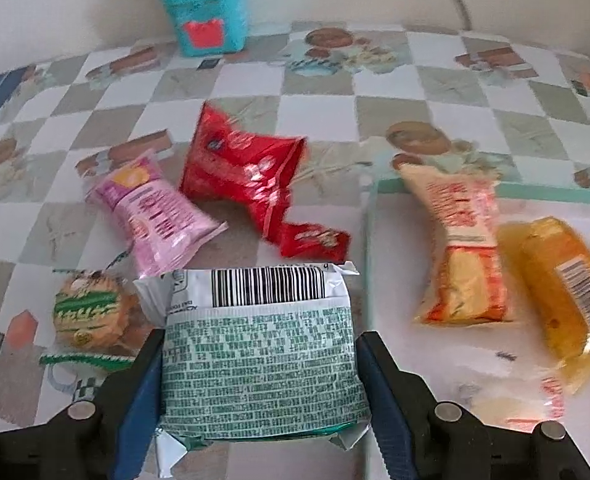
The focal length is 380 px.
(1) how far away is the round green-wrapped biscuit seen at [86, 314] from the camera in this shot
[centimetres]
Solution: Seen from the camera, the round green-wrapped biscuit seen at [86, 314] lies at a depth of 20.2 cm.
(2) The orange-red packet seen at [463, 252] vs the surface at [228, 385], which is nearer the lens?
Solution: Out of the orange-red packet seen at [463, 252] and the surface at [228, 385], closest to the camera is the surface at [228, 385].
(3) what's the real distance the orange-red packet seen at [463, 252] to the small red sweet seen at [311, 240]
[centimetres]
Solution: The direct distance between the orange-red packet seen at [463, 252] and the small red sweet seen at [311, 240] works out to 9.0 cm.
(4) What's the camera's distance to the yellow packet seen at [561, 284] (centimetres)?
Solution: The range from the camera to the yellow packet seen at [561, 284] is 17.2 cm.
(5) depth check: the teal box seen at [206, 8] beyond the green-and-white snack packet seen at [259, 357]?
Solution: Yes
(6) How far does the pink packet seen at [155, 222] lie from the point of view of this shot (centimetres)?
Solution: The pink packet seen at [155, 222] lies at roughly 22.0 cm from the camera.
